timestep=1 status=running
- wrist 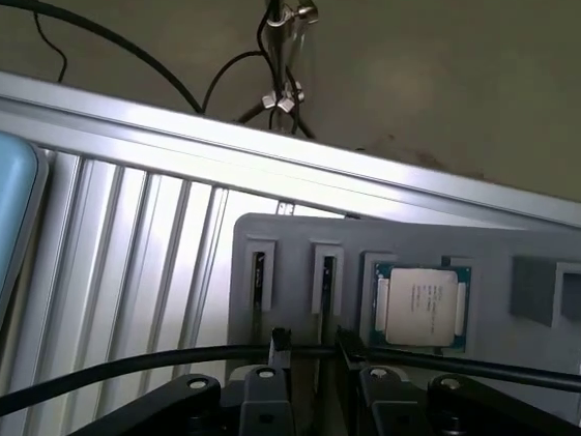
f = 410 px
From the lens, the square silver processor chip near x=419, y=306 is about 221 mm away.
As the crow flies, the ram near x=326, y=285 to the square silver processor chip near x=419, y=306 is 53 mm.
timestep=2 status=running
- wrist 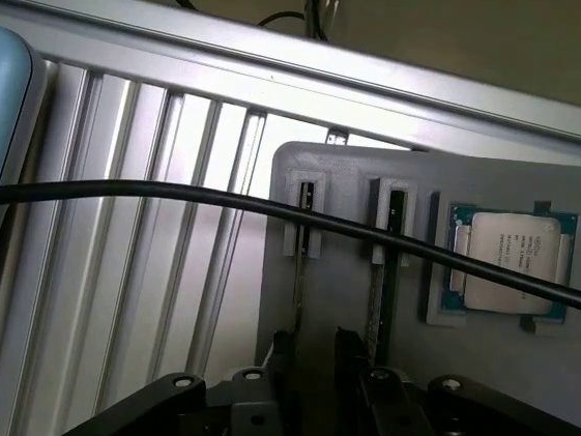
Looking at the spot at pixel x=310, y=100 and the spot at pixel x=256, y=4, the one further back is the spot at pixel x=256, y=4.
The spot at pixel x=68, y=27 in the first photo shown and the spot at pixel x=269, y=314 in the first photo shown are 1131 mm apart.
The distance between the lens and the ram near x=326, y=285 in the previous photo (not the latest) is 215 mm.
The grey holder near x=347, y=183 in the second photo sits 187 mm from the camera.
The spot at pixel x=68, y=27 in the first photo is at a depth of 1047 mm.
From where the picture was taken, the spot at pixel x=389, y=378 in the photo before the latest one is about 112 mm away.
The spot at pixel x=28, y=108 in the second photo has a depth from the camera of 167 mm.
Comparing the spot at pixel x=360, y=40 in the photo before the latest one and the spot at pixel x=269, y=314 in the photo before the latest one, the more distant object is the spot at pixel x=360, y=40 in the photo before the latest one.
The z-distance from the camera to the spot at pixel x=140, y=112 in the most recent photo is 196 mm.
